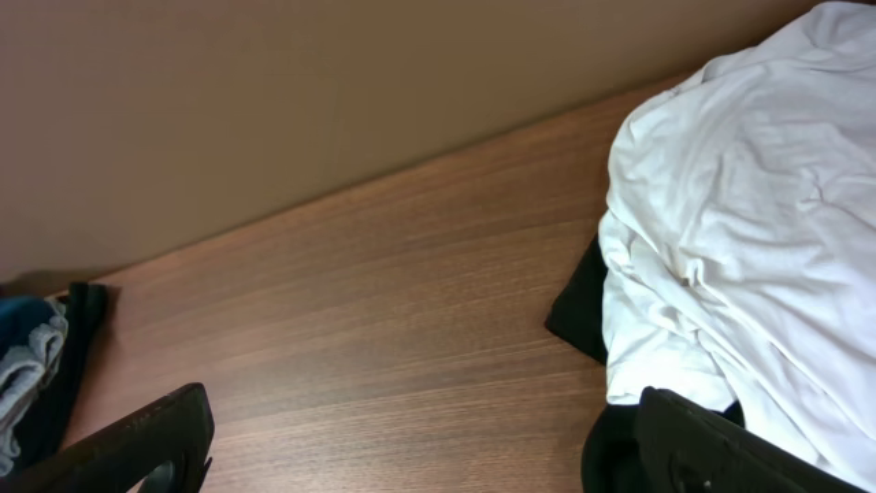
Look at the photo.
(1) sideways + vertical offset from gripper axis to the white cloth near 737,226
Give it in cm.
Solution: The in-plane displacement from the gripper axis to the white cloth near 737,226 amounts to 20.9cm to the right and 4.3cm down.
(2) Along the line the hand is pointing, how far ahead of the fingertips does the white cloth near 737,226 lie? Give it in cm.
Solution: The gripper's remaining advance to be level with the white cloth near 737,226 is 21.2cm.
